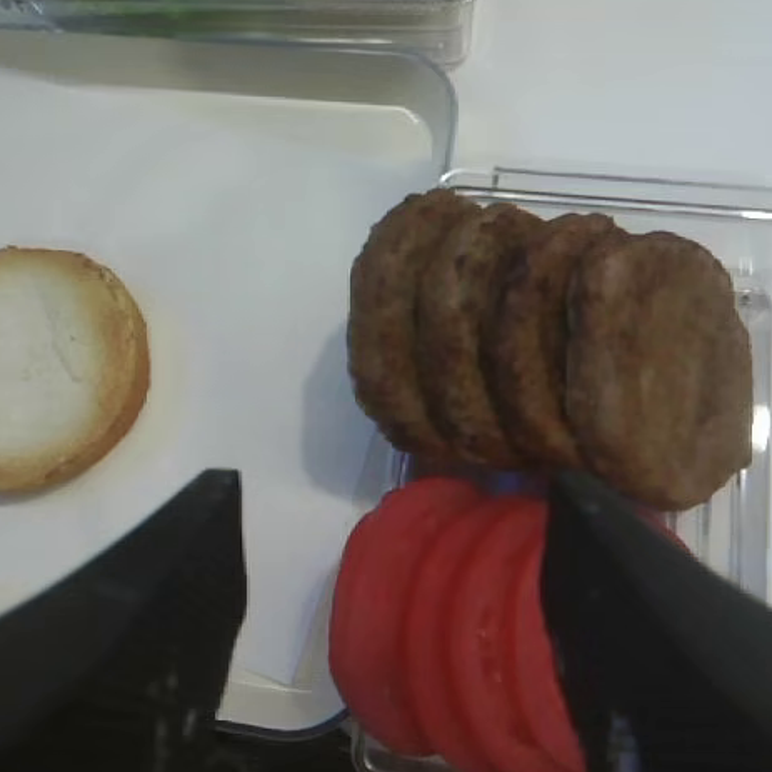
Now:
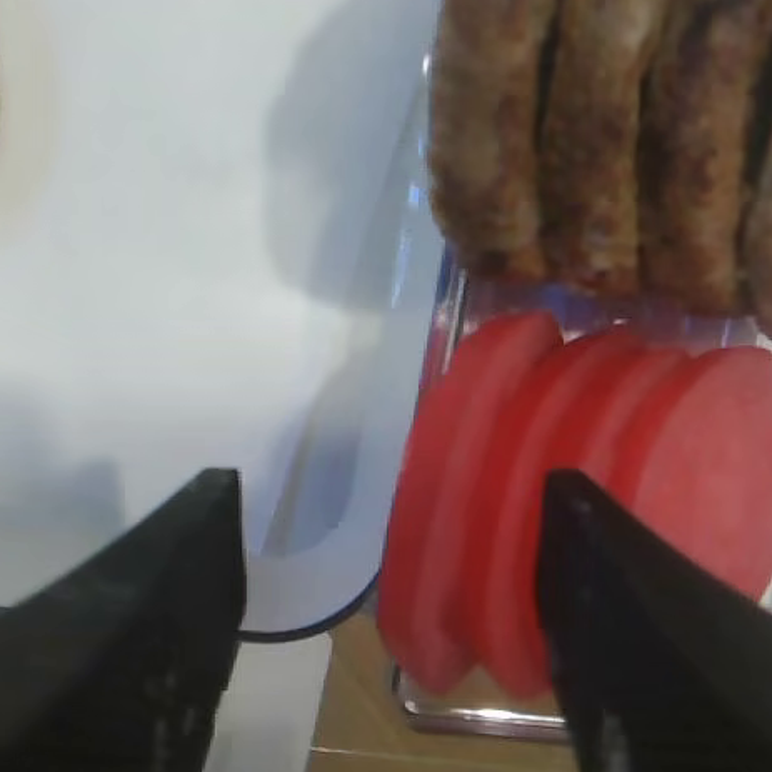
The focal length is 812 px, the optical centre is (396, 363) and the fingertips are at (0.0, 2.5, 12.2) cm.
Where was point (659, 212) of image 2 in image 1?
[499, 398]
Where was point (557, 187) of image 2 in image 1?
[428, 384]
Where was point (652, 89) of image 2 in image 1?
[482, 330]
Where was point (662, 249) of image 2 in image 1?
[511, 423]
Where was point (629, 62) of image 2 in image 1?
[452, 313]
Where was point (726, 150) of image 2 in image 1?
[525, 358]
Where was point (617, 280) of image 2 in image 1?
[488, 445]
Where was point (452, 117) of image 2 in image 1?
[356, 346]
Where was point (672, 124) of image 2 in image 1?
[493, 346]
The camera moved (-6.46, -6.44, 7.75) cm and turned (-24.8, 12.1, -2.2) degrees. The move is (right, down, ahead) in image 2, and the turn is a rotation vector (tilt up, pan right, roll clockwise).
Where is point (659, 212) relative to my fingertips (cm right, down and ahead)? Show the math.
Same point in image 1: (499, 398)
Lens distortion: small
With the camera's turn undone = (499, 398) rotated by (24.8, -12.1, 2.2) degrees = (331, 30)
Parallax in x = 331 − 659 = -328 px
Pixels from centre = 331 − 396 = -65 px
Depth = (focal length × move right − pixels from centre × move ahead) / parallax = (812 × (-6.46) − (-65) × 7.75) / (-328) = (-5245.52 − (-503.75)) / (-328) = -4741.77 / (-328) = 14.5 cm
Right of the camera = (x − centre x) × depth / focal length = (659 − 396) × 14.5 / 812 = 4.7 cm
Down from the camera = (y − centre y) × depth / focal length = (212 − 363) × 14.5 / 812 = -2.7 cm
From the fingertips = (right, down, depth) − fingertips = (4.7, -2.7, 14.5) − (0.0, 2.5, 12.2) = (4.7, -5.2, 2.3) cm
Would the fingertips close on that exact spot? no
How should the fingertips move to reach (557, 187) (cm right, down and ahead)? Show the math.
Same point in image 1: (428, 384)
Lens distortion: small
With the camera's turn undone = (428, 384) rotated by (24.8, -12.1, 2.2) degrees = (254, 7)
Parallax in x = 254 − 557 = -303 px
Pixels from centre = 254 − 396 = -142 px
Depth = (focal length × move right − pixels from centre × move ahead) / parallax = (812 × (-6.46) − (-142) × 7.75) / (-303) = (-5245.52 − (-1100.5)) / (-303) = -4145.02 / (-303) = 13.7 cm
Right of the camera = (x − centre x) × depth / focal length = (557 − 396) × 13.7 / 812 = 2.7 cm
Down from the camera = (y − centre y) × depth / focal length = (187 − 363) × 13.7 / 812 = -3.0 cm
From the fingertips = (right, down, depth) − fingertips = (2.7, -3.0, 13.7) − (0.0, 2.5, 12.2) = (2.7, -5.5, 1.5) cm
Would the fingertips close on that exact spot? no
